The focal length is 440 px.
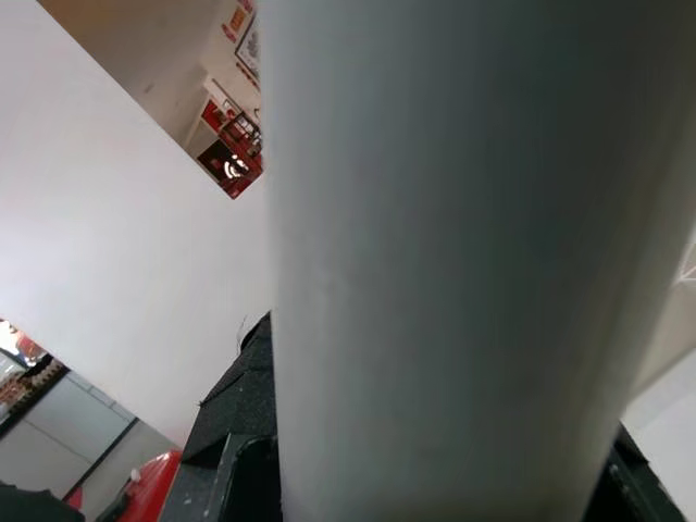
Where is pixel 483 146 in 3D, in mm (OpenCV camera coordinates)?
(13, -10, 41)

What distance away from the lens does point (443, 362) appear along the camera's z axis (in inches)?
2.01

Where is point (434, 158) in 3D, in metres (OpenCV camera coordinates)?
(0.008, -0.010, 0.043)

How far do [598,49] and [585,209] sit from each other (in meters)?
0.014

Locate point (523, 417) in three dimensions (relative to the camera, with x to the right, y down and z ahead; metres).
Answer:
(0.022, 0.020, 0.054)

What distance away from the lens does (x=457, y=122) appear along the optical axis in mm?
41

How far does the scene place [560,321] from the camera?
4.8 cm

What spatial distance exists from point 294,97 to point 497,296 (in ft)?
0.100

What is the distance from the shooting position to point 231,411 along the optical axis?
0.067 m

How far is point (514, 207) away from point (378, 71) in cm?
1.9

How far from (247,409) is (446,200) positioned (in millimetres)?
44

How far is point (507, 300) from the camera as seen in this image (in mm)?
47

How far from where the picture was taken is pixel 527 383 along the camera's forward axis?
0.051 metres

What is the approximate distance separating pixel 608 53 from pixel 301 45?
29 mm

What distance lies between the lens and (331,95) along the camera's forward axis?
0.045 meters

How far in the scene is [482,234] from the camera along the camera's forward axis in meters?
0.044

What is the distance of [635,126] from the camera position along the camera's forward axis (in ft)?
0.134
